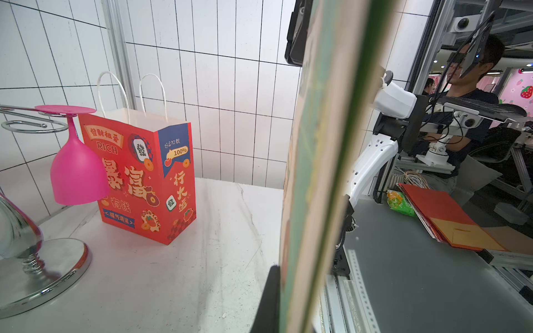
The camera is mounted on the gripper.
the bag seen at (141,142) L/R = Left
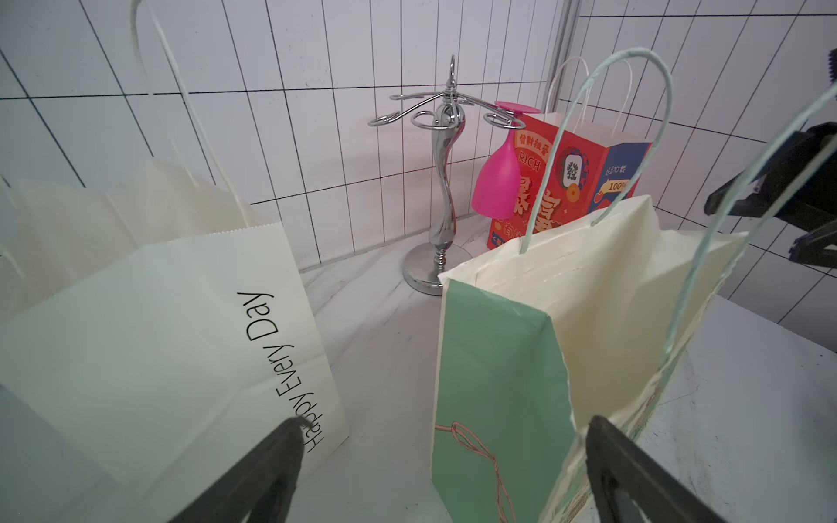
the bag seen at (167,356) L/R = Left
